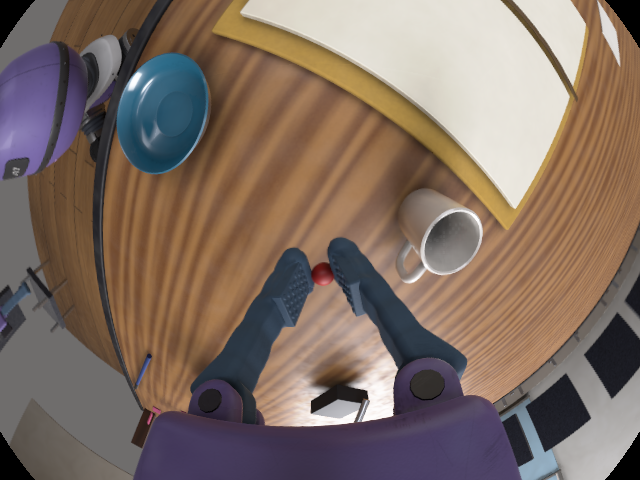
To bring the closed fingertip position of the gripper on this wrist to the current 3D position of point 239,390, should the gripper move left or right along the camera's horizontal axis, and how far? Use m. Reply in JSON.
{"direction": "left", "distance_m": 0.028}

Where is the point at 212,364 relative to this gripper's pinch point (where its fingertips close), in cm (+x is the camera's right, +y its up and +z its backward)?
(-4.1, -3.3, 6.6)

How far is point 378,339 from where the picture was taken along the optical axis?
1.260 ft

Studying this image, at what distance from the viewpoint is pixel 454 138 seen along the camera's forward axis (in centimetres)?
21.1

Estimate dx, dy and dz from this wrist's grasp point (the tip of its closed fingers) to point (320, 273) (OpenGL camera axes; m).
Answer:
(0.000, -0.005, 0.010)

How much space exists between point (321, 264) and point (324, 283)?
0.01 m

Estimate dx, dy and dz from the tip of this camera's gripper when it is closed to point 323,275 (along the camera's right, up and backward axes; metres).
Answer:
(0.002, -0.006, 0.010)

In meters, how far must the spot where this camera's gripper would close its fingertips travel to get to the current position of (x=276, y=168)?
0.16

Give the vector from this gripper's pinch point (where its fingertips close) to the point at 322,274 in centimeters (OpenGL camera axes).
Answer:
(0.1, -0.5, 1.0)

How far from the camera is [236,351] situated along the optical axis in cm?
7.4

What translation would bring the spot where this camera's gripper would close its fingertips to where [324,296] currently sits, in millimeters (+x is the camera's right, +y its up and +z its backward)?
(6, -72, -200)

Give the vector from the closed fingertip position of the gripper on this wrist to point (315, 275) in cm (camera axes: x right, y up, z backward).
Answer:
(-0.3, -0.6, 0.9)

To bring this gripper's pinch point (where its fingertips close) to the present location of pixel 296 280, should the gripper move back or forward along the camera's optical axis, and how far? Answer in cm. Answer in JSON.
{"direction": "back", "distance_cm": 2.0}

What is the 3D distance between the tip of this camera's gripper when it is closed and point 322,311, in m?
0.24

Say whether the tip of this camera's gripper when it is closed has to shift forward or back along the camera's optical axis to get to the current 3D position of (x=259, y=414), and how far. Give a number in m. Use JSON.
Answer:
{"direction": "back", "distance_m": 0.072}

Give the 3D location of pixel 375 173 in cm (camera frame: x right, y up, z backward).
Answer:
(6.6, 7.9, -25.3)

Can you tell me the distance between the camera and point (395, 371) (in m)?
0.44

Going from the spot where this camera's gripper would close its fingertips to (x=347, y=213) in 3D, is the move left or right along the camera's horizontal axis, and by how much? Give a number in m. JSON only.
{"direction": "right", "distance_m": 0.034}

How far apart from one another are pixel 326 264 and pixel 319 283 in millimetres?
12

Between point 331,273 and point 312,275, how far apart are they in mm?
11
